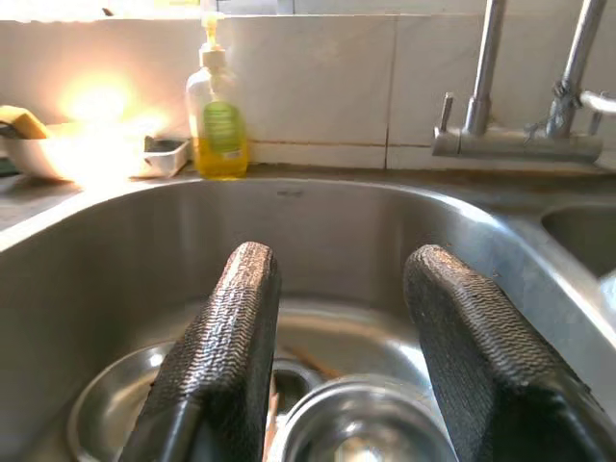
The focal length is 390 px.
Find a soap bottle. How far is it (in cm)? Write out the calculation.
Location: (215, 115)
Edges: (186, 100), (237, 94)
Size in the image = sqrt((237 - 186)**2 + (100 - 94)**2) = 51 px
Physical size ~ 6.3 cm
Distance from the camera = focal length * physical size / size in the image = 390 * 6.3 / 51 = 48.2 cm
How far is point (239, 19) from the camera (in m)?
0.478
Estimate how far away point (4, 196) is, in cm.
43.5
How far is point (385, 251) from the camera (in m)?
0.475
